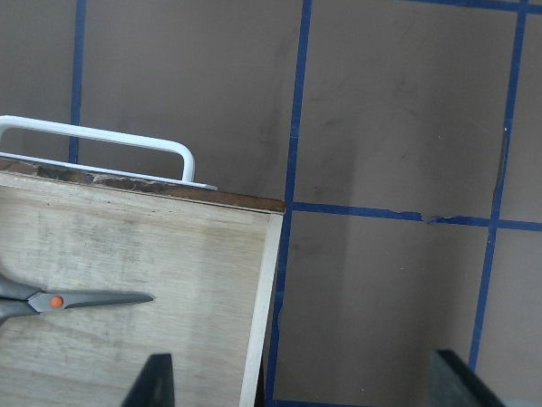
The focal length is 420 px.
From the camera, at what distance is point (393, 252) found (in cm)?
48.8

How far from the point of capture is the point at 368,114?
47.2 cm

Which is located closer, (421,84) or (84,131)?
(84,131)

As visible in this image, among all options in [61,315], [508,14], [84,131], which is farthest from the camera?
[508,14]

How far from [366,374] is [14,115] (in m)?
0.504

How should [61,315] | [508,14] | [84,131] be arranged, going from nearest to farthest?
[84,131] < [61,315] < [508,14]

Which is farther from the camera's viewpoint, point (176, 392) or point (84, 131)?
point (176, 392)

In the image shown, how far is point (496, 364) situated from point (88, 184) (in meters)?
0.498

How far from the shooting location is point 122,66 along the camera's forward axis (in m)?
0.461

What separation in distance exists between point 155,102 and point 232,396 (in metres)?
0.313

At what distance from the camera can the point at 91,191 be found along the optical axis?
30.9 centimetres

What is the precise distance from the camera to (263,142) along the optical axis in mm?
473

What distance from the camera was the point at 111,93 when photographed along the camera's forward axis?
0.464m

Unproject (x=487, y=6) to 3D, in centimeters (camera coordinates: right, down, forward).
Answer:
(23.9, -21.8, 46.2)

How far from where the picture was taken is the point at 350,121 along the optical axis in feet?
1.549

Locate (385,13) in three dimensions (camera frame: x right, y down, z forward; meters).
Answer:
(0.126, -0.210, 0.461)

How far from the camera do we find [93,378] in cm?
34.8

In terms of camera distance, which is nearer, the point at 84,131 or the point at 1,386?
the point at 84,131

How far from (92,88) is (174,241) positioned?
0.737ft

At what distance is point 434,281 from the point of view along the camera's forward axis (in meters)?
0.493

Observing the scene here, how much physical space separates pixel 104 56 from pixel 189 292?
11.14 inches

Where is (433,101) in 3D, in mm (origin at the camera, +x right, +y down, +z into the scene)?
(183, -115, 472)

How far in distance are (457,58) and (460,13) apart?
0.049m
